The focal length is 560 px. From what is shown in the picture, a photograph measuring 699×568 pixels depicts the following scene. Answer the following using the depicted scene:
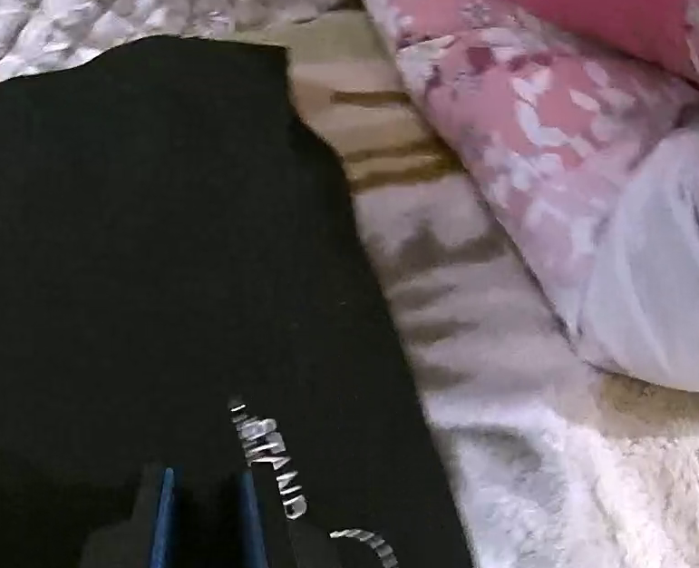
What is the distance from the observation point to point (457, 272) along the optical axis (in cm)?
20.4

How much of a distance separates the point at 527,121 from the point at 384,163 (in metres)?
0.074

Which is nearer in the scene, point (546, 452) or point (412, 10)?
point (546, 452)

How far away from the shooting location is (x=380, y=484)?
0.129 m

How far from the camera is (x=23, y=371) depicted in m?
0.141

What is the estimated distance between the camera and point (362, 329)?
0.170 metres

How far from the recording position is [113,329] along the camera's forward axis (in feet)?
0.501

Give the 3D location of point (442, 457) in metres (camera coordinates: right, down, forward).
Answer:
(0.027, 0.047, 0.148)

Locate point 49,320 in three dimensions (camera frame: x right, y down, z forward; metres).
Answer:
(-0.092, 0.010, 0.155)

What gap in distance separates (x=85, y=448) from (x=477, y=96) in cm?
20.9

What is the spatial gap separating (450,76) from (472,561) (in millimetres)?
211

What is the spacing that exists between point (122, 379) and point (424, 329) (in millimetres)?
96

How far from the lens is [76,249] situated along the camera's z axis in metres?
0.175

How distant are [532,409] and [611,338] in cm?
3.7

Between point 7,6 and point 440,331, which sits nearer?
point 440,331

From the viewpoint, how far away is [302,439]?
13.3cm

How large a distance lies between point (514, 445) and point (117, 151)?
0.594ft

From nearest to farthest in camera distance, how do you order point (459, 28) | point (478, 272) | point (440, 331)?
point (440, 331)
point (478, 272)
point (459, 28)

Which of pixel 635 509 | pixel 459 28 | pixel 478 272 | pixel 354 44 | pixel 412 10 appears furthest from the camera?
pixel 354 44

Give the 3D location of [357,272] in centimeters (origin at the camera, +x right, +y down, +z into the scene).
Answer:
(0.3, -0.4, 18.7)

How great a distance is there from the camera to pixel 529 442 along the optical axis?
0.508ft

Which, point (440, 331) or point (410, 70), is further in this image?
point (410, 70)

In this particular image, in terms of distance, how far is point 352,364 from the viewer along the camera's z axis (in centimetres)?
15.9
